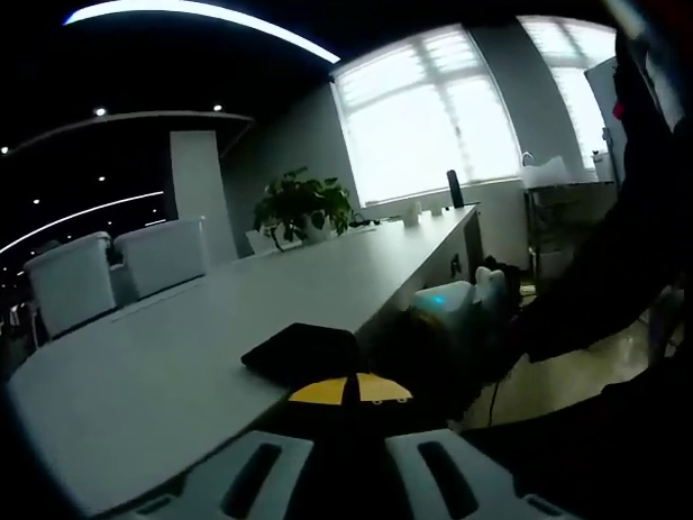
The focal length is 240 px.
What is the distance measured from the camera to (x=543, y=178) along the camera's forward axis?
1.157 meters

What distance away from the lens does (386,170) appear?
2.282 metres

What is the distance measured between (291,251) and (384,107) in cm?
209.5

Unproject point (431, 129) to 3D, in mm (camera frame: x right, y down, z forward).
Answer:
(810, -1246, 1905)

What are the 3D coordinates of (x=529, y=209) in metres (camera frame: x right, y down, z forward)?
(1.497, -0.417, 1.475)

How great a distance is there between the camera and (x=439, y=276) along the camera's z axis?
1.043ft

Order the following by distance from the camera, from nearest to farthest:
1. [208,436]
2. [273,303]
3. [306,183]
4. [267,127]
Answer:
[208,436] < [273,303] < [306,183] < [267,127]

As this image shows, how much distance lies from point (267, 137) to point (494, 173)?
3002mm

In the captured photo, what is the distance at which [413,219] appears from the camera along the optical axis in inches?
30.39

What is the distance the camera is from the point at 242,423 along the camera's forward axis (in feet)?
0.249

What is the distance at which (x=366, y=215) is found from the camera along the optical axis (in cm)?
250.5

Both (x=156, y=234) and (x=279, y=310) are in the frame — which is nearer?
(x=279, y=310)

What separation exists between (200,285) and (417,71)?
8.506ft

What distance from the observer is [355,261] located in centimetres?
36.1

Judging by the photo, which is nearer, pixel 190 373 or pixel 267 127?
pixel 190 373

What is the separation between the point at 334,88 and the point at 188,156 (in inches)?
81.16

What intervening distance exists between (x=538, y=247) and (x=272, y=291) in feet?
6.224

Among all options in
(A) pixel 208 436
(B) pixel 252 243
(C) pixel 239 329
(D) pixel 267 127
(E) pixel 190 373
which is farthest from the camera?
(D) pixel 267 127

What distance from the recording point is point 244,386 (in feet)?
0.341

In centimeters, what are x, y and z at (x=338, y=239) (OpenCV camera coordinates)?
(-2.7, -7.0, 81.9)

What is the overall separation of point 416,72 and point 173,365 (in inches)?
107.26

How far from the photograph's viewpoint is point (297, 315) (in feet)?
0.636

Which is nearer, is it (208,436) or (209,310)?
(208,436)
